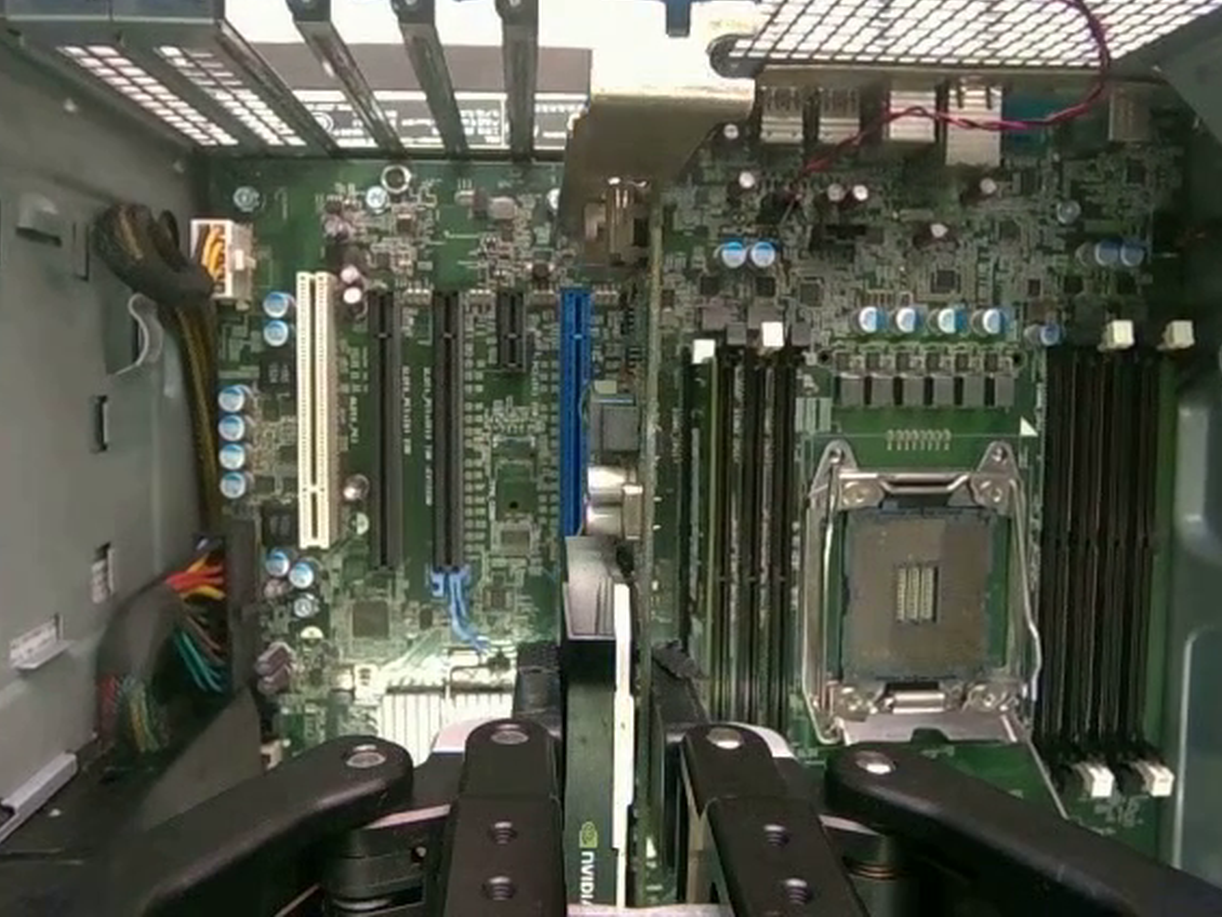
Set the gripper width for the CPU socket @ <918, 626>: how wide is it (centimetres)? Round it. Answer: Looks like 8 cm.
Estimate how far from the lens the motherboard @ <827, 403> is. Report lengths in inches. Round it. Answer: I'd estimate 11 in.
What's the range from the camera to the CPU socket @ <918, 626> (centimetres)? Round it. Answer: Its depth is about 29 cm.
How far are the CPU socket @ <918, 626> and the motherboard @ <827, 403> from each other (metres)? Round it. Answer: Estimated: 0.08 m.
